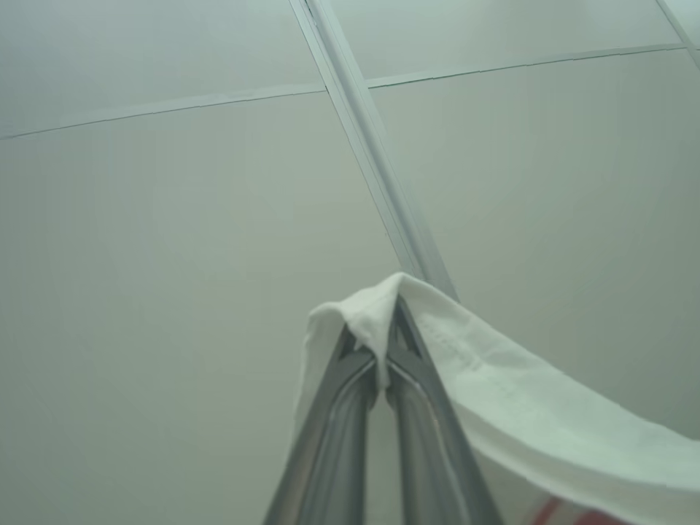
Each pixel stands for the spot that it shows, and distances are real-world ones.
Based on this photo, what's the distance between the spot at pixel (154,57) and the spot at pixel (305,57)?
19.6 cm
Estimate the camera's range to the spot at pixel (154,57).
49.7 cm
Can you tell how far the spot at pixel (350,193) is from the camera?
46.6 cm
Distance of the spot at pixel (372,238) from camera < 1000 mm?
yes
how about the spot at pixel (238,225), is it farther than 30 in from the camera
no
